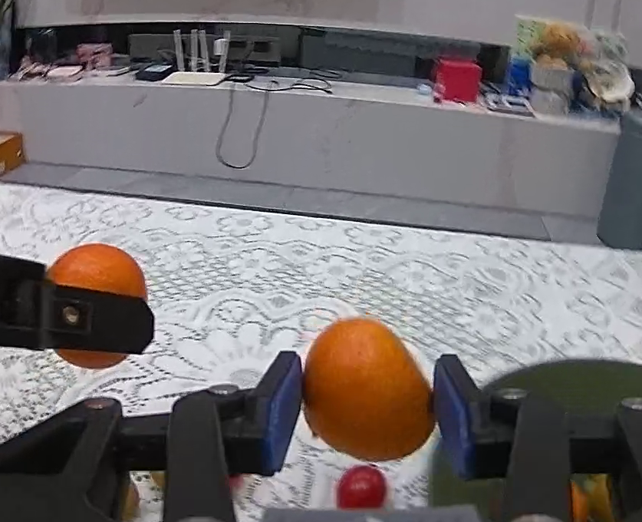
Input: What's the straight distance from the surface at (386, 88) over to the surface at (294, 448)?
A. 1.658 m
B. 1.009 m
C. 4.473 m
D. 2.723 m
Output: A
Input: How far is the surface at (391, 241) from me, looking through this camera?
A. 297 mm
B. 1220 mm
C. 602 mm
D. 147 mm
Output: C
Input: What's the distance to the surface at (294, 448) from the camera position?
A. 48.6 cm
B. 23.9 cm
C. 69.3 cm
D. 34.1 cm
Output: D
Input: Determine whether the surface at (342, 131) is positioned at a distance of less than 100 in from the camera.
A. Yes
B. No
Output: A
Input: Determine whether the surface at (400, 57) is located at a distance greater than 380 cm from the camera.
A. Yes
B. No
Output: B
